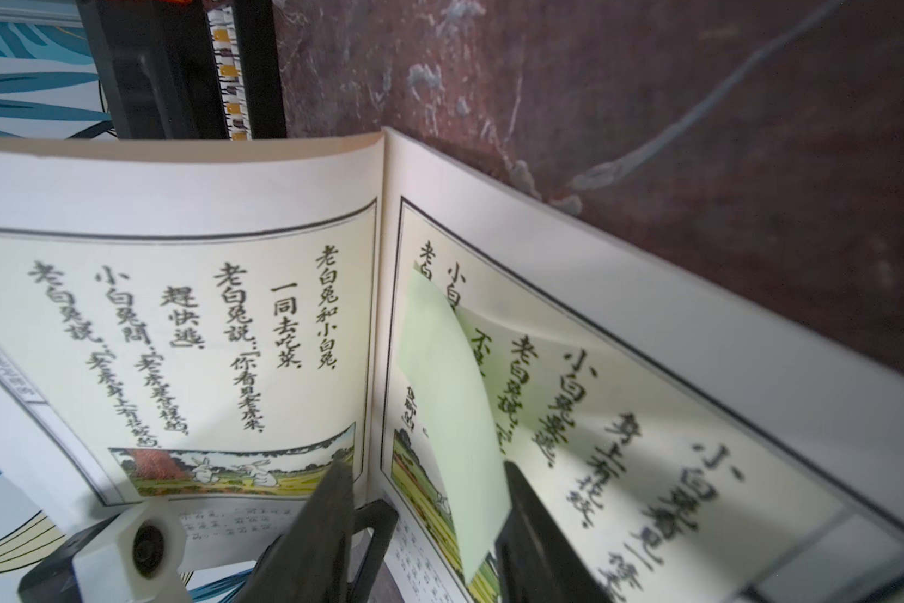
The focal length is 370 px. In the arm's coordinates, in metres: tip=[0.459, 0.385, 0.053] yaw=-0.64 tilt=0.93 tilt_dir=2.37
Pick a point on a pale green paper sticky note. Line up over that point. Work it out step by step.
Pale green paper sticky note: pixel (438, 363)
Spot straight below the gripper: (506, 422)
Gap right in the image ≈ -0.028 m
Gap up in the image ≈ 0.007 m
Image right, in the arm's axes = (cos(yaw), sin(yaw)) = (cos(-0.64), sin(-0.64)) = (0.802, -0.597)
Image up, in the arm's axes = (-sin(yaw), cos(yaw)) = (0.597, 0.802)
Move = gap right * image right + gap up * image up = -0.028 * (0.802, -0.597) + 0.007 * (0.597, 0.802) = (-0.018, 0.022) m
New position = tip + move = (0.459, 0.385) + (-0.018, 0.022) = (0.441, 0.407) m
Distance to move = sqrt((-0.018)^2 + 0.022^2) = 0.028 m
Lined up already (within 0.02 m)? 0.028 >= 0.02, so no
